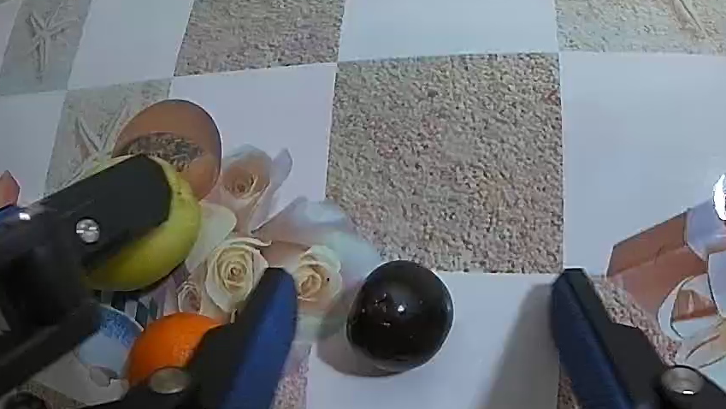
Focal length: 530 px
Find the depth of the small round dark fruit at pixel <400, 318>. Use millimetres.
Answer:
Roughly 112 millimetres from the viewpoint.
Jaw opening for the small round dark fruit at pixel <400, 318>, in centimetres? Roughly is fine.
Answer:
About 2 centimetres across.
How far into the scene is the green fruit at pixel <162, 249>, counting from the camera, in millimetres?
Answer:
Maybe 138 millimetres.
